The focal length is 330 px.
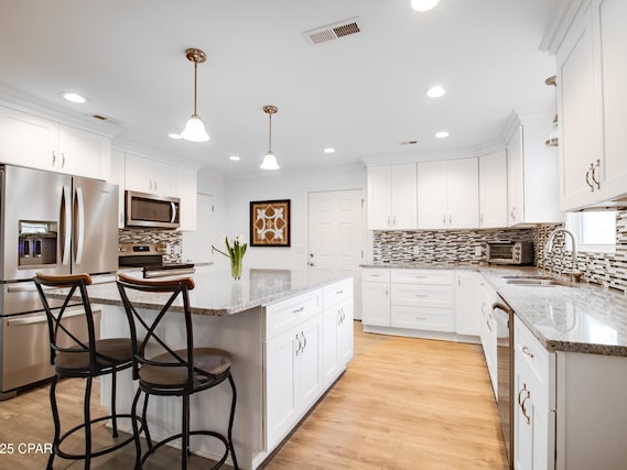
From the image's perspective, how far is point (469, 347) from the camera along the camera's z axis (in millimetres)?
3708

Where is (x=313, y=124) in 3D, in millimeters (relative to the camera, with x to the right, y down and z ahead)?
(5, -1100, 3332)

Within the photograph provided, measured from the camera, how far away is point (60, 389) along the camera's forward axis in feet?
9.02

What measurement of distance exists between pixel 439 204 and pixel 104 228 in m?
3.74

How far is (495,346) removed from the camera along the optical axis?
7.54ft

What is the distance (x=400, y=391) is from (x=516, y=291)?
4.16 ft

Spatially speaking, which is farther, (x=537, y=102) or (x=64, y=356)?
(x=537, y=102)

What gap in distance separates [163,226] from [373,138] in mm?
2700

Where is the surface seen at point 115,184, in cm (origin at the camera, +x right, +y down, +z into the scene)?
(-202, -52, 350)

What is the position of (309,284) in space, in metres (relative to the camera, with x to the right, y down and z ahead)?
(-0.03, 0.33, 2.19)

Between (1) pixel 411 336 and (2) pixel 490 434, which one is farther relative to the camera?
(1) pixel 411 336

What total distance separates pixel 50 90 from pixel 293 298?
2.50 m

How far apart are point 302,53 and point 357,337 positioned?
3.25m

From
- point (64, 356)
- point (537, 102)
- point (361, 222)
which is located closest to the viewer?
point (64, 356)

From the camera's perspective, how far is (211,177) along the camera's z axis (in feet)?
18.5

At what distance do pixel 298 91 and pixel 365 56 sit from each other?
678mm

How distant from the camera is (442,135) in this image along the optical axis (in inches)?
142

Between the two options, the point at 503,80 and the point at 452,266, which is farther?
the point at 452,266

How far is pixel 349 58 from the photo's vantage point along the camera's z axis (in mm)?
2119

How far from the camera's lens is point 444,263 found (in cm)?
446

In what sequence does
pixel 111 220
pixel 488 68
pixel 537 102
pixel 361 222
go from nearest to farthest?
pixel 488 68
pixel 537 102
pixel 111 220
pixel 361 222

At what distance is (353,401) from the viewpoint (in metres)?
2.47

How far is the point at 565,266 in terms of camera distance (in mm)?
2639
